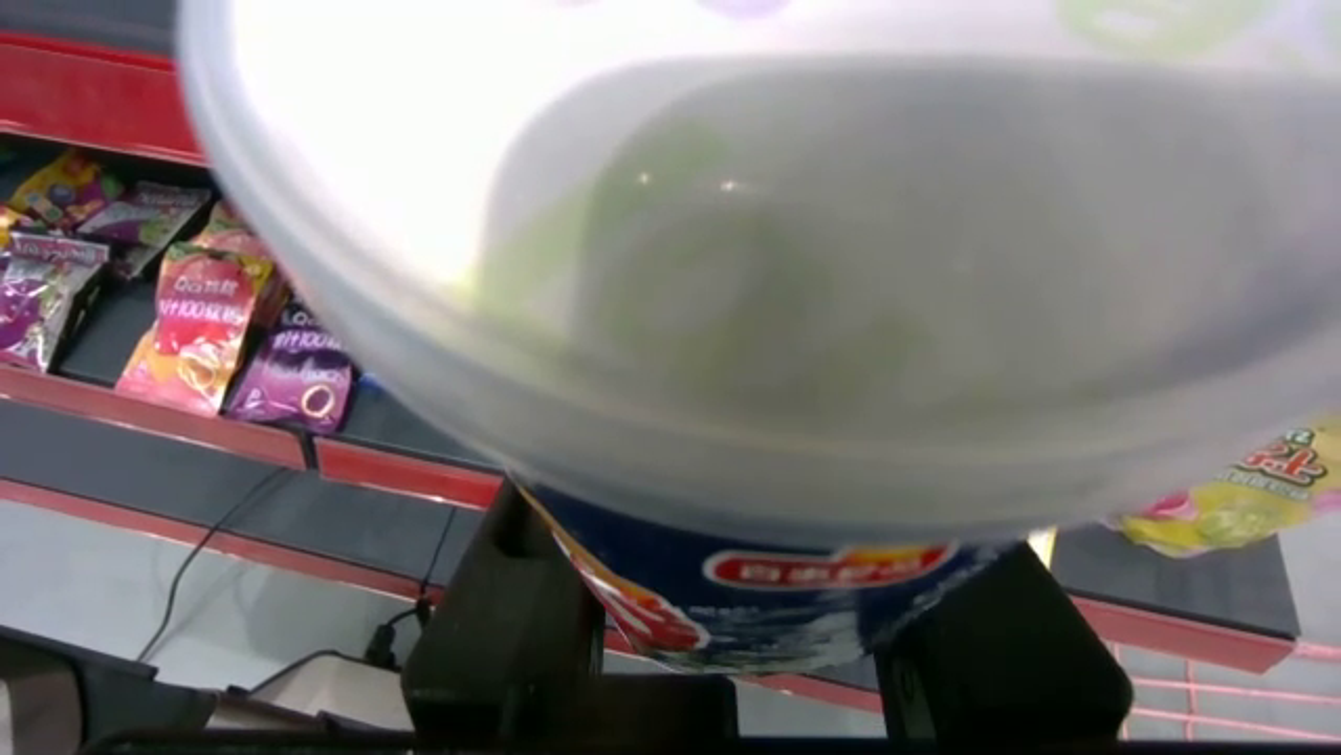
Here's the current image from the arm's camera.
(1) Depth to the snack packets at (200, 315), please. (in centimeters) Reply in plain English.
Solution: The camera is separated from the snack packets at (200, 315) by 67.9 cm.
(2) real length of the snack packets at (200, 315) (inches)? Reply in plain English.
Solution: In the real world, the longest dimension of the snack packets at (200, 315) is about 6.3 in.
